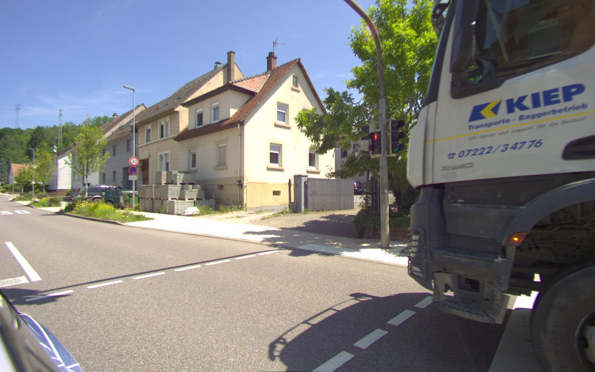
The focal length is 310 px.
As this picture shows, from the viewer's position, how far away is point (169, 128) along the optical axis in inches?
974

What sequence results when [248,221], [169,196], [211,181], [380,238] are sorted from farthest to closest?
[211,181], [169,196], [248,221], [380,238]

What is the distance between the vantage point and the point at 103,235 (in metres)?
10.5

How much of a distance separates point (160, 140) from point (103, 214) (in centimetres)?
1190

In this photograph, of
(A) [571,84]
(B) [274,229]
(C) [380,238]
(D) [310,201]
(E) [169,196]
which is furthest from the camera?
(E) [169,196]

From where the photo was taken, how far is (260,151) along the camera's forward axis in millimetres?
18776

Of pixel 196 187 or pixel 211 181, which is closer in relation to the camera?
pixel 196 187

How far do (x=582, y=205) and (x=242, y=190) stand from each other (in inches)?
656

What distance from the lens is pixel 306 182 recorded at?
14907 mm

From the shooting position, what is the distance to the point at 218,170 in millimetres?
19626

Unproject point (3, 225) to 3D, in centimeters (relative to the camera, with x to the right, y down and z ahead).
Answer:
(-1288, 175, 1378)

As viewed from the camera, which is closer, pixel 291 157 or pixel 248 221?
pixel 248 221

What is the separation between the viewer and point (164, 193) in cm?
1819

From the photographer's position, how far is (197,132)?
21067mm

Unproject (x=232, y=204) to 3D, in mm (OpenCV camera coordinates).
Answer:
(-3646, 1150, 18580)

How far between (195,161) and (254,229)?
1308 centimetres

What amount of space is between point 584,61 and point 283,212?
1377 cm

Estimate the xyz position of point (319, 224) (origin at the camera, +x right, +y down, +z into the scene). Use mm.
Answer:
(1027, 1484, 11832)

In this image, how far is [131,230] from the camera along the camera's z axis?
11903mm

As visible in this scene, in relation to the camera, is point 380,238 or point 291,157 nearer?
point 380,238

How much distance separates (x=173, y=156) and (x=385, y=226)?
1988cm

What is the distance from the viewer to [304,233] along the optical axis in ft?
34.4

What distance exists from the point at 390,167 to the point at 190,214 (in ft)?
36.3
